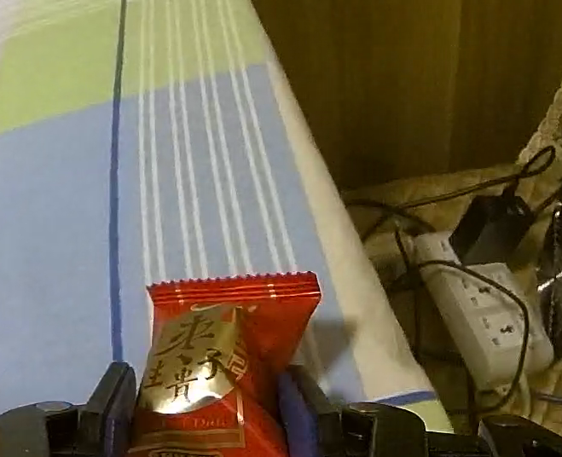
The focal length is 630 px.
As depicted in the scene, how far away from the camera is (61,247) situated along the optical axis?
0.235 meters

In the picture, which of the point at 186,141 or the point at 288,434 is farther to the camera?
the point at 186,141

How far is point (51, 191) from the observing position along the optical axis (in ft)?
0.839

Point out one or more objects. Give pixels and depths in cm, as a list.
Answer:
- white power strip (480,309): 52.1 cm
- red candy packet (222,395): 12.6 cm

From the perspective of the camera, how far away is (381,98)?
696 millimetres

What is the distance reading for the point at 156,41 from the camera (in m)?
0.319

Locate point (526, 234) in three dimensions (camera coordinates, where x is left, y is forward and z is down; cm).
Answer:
(-23.0, 56.7, 0.5)

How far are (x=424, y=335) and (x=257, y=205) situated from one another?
351 millimetres

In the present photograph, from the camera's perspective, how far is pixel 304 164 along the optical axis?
24.9 centimetres

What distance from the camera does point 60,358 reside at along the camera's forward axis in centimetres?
20.3

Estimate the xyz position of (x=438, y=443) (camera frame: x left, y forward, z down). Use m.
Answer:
(-0.025, 0.092, 0.033)

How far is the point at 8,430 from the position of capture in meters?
0.083

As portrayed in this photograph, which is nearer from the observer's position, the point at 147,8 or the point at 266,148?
the point at 266,148

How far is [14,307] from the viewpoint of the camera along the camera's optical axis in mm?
218

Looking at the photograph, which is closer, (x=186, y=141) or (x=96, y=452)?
(x=96, y=452)

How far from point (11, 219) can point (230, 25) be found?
152 millimetres

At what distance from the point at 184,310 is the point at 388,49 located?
560mm

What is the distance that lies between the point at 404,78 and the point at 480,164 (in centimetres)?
19.4
